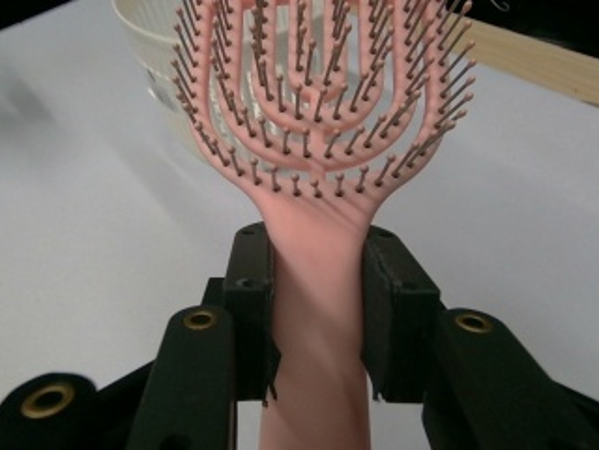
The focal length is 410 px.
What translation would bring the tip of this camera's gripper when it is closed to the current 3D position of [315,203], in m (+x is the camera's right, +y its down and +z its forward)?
(0.002, -0.011, -0.029)

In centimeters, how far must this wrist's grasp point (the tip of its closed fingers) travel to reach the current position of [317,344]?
3.3

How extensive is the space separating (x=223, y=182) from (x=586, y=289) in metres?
0.221

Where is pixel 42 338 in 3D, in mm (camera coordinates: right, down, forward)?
(-147, 65, 221)

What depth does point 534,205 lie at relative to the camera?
251 millimetres

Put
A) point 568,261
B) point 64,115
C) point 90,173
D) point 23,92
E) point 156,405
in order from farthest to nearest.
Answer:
1. point 23,92
2. point 64,115
3. point 90,173
4. point 568,261
5. point 156,405

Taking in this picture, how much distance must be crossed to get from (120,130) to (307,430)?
31.7 centimetres

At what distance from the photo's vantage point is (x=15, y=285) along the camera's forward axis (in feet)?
0.803

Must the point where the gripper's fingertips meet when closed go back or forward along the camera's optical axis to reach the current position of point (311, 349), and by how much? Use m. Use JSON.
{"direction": "back", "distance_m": 0.027}

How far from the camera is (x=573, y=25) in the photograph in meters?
1.504

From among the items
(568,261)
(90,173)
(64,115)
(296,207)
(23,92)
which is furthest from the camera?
(23,92)

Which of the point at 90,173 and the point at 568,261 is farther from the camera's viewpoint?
the point at 90,173

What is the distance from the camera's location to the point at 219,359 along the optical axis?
59 mm

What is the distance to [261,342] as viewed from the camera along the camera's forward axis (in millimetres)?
73

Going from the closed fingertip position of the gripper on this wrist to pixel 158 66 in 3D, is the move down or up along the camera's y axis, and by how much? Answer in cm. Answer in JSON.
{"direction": "up", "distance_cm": 9.9}

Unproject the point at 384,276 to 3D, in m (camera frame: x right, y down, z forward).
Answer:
(0.016, 0.010, 0.078)

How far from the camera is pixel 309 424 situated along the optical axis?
86 mm

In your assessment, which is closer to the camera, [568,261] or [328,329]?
[328,329]

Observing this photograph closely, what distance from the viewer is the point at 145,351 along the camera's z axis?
212 mm

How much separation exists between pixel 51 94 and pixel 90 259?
0.732ft

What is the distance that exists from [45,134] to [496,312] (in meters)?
0.368

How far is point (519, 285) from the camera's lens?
0.723 ft

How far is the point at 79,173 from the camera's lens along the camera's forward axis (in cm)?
30.6

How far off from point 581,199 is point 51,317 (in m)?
0.321

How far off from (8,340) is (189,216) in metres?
0.127

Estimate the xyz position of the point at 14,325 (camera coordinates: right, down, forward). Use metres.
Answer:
(-0.168, 0.059, 0.227)

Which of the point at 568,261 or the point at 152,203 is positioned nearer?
the point at 568,261
